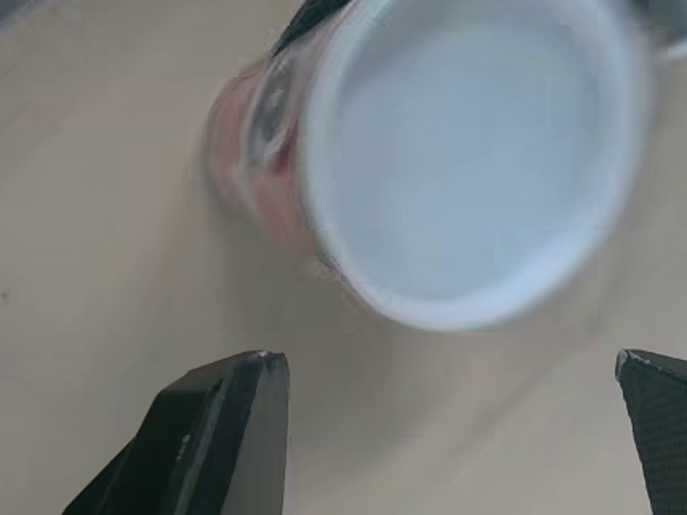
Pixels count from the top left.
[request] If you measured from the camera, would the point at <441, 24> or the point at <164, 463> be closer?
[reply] the point at <164, 463>
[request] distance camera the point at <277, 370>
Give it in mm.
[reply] 97 mm
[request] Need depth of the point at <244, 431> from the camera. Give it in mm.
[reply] 72 mm
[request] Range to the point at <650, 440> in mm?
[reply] 89 mm
